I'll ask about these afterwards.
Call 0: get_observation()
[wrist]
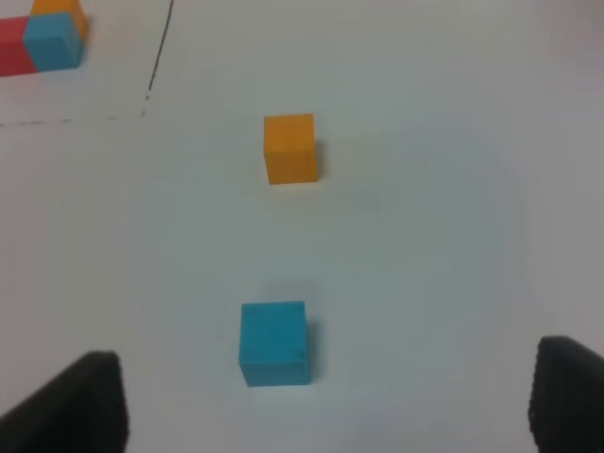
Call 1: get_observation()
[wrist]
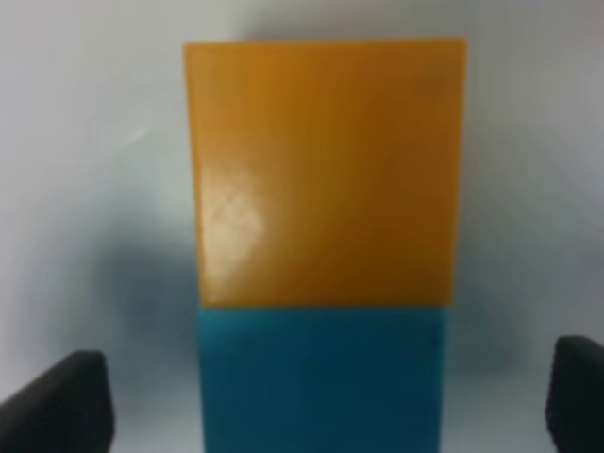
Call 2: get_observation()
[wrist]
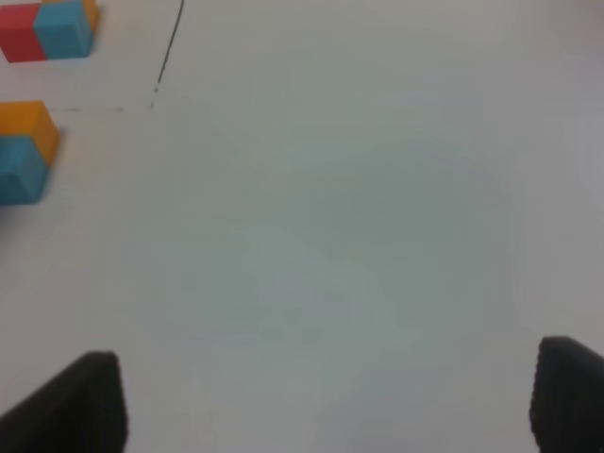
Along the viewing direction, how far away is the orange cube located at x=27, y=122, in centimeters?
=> Estimated at 42.3 cm.
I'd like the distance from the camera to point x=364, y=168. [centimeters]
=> Its depth is about 43.9 cm.
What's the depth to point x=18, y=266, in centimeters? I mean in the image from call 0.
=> The camera is 39.0 cm from point x=18, y=266.
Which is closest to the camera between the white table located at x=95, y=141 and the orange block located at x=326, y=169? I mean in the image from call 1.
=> Closer: the orange block
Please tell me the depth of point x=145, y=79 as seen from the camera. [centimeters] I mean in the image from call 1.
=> Close to 12.7 cm.
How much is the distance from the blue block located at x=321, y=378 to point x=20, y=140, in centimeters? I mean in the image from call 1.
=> That's roughly 8.5 cm.
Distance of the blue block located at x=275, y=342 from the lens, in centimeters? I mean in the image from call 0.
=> Roughly 31.8 cm.
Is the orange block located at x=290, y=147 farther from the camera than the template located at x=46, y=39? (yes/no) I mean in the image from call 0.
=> No
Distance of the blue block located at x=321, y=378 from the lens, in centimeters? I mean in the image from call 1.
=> I'd say 10.3 cm.
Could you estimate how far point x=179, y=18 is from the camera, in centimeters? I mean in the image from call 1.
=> 12.4 cm from the camera.
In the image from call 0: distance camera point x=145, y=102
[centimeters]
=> It's roughly 49.2 cm from the lens.
